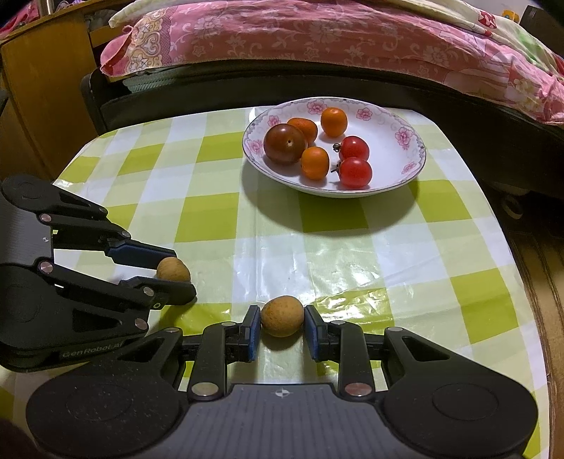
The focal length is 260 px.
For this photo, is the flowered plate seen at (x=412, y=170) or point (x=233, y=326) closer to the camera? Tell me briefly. I'd say point (x=233, y=326).
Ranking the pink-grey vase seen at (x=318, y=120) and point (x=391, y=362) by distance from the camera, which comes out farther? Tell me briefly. I can't answer that: there isn't a pink-grey vase in the photo.
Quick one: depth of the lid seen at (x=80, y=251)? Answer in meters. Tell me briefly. I don't see any lid in this image.
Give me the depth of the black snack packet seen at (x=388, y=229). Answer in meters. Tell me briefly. I can't spot any black snack packet.
